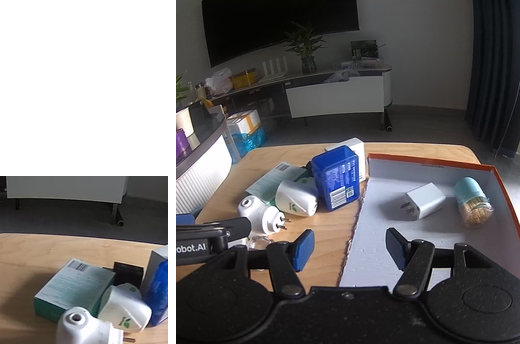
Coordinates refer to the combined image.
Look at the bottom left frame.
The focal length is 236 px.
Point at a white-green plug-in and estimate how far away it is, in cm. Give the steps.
Pixel: (125, 312)
Endpoints: (102, 295), (149, 319)
Span in the image = sqrt((149 - 102)**2 + (319 - 295)**2) = 53 px
Physical span ~ 6.0 cm
Depth = focal length * physical span / span in the image = 236 * 6.0 / 53 = 26.7 cm
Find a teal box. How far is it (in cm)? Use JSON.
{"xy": [73, 286], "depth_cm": 28.8}
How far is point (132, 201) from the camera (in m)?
1.540
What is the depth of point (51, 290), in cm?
28.0
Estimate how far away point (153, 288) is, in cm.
26.5
